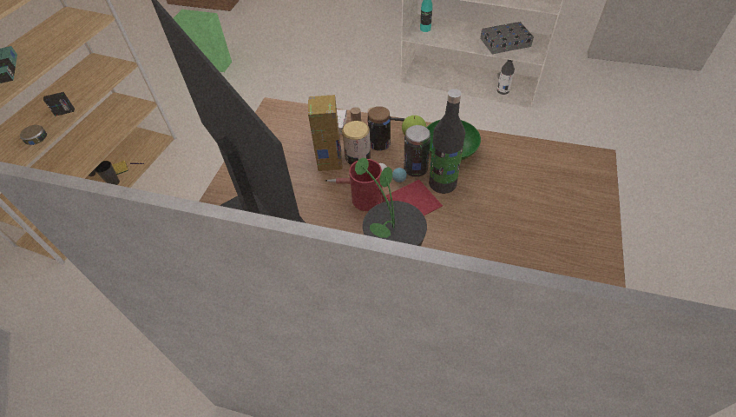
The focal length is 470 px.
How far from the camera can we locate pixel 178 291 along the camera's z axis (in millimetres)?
867

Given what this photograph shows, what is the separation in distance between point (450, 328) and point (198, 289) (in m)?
0.45

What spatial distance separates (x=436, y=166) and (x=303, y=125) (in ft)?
1.56

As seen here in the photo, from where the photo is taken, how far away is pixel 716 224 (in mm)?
2020

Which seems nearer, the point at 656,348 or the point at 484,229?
the point at 656,348

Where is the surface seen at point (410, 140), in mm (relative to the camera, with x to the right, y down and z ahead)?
(109, -174, 1195)

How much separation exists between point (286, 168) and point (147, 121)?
7.184 feet

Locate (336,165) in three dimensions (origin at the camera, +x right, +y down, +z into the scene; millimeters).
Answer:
(-89, -120, 1312)

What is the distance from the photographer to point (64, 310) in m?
1.88

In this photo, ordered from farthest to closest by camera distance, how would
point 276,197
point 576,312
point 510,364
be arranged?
point 276,197 > point 510,364 > point 576,312

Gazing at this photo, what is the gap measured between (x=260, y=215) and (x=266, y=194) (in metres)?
0.35

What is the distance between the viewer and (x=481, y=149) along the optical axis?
1354 mm

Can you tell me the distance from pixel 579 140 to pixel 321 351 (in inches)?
77.25

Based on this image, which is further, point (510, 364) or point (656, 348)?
point (510, 364)

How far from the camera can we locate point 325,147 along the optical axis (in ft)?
4.12

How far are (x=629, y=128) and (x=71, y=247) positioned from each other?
249.2 cm

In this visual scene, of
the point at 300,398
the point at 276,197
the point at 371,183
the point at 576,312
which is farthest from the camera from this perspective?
the point at 300,398

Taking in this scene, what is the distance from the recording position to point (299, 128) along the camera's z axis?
1.44m

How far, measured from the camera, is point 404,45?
2583 mm

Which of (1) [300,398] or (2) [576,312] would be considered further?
(1) [300,398]

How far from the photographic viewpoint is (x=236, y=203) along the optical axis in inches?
49.21

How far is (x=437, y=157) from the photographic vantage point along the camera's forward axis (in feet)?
3.83

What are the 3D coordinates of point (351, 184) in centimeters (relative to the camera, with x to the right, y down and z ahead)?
(-4.0, -6.0, 117.7)
